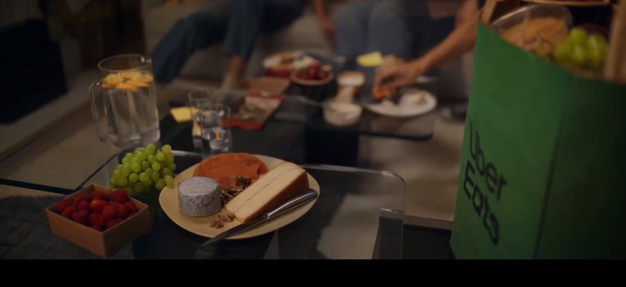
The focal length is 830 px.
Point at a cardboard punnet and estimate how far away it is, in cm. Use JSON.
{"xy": [97, 237], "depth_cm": 128.7}
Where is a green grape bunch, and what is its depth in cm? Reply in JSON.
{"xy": [144, 170], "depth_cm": 150.2}
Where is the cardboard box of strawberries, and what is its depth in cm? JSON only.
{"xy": [99, 219], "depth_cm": 130.4}
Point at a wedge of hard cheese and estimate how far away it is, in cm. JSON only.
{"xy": [268, 192], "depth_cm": 140.6}
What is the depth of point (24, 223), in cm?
141.9
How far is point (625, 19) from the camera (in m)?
0.94
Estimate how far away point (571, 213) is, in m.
1.01
